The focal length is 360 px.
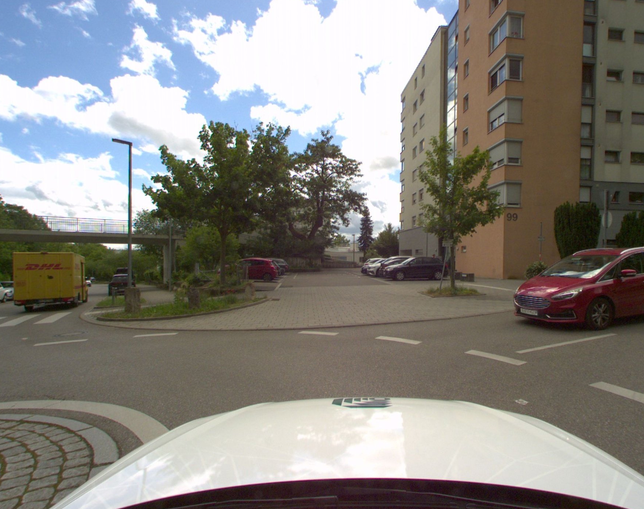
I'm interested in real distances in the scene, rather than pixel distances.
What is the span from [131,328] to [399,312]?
7.54m

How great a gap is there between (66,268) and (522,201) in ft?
83.8

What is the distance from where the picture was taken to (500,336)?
21.8ft

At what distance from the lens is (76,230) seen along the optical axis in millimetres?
33328

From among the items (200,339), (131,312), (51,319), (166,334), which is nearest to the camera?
(200,339)

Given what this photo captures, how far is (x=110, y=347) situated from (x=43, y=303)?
12.0 meters

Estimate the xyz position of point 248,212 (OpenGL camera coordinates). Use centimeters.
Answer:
(-365, 213, -1874)

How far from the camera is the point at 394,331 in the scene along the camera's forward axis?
302 inches

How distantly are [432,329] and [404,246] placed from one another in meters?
39.1

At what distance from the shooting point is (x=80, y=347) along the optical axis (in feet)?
27.1

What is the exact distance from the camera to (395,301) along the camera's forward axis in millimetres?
12614

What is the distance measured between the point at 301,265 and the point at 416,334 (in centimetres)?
3318

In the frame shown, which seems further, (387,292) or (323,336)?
(387,292)

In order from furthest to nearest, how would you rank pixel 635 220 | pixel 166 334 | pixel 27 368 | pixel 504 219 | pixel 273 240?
pixel 273 240 > pixel 504 219 > pixel 635 220 > pixel 166 334 > pixel 27 368

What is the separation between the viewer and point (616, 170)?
22475 millimetres

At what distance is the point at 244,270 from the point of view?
898 inches

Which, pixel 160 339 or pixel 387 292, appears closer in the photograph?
pixel 160 339

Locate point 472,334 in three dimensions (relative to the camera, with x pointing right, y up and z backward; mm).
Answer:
(3087, -1608, -6969)

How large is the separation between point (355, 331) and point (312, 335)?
97 centimetres

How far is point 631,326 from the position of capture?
22.1 feet

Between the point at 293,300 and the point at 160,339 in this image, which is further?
the point at 293,300

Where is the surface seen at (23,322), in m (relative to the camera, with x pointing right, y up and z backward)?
(-10.33, -2.35, -13.49)

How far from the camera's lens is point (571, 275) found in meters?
7.32
